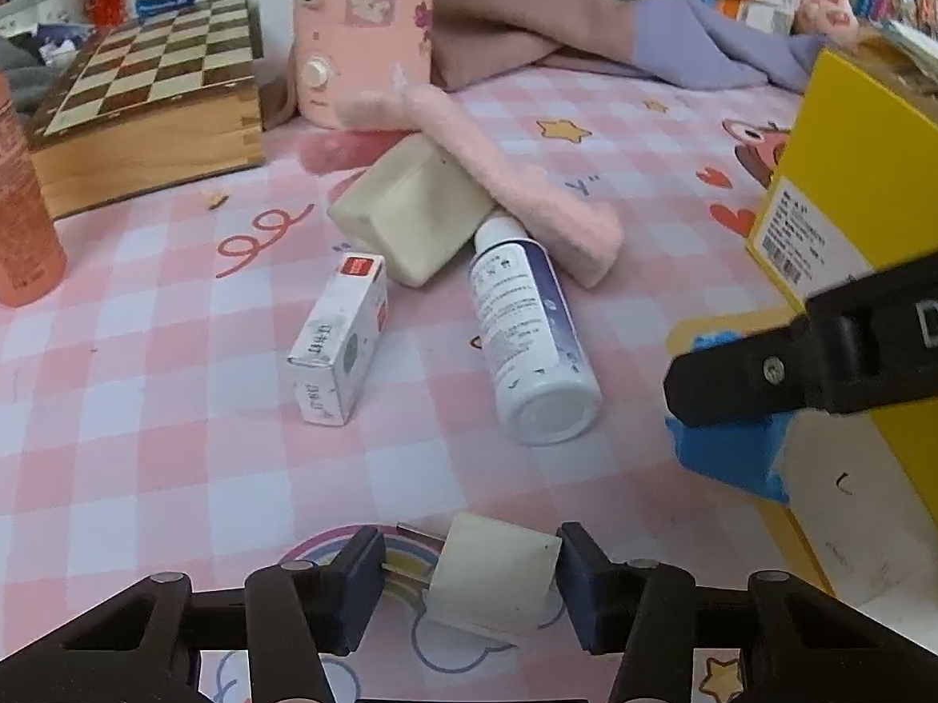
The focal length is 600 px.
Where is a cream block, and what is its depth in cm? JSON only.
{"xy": [413, 215], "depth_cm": 22.0}
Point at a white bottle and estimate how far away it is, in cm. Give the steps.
Position in the image: (533, 331)
Edge pixels: (480, 346), (570, 312)
Size in pixels = √((570 − 480)² + (346 − 312)²) = 96 px
True size ≈ 3.2 cm
Distance = focal length × true size ÷ size in pixels = 600 × 3.2 ÷ 96 = 20.0 cm
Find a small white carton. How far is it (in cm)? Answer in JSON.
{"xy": [338, 339], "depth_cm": 18.3}
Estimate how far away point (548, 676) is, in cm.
15.1
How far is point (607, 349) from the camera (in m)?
0.234
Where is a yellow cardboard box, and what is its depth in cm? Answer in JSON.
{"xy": [899, 169], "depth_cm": 18.2}
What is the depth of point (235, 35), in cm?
33.5
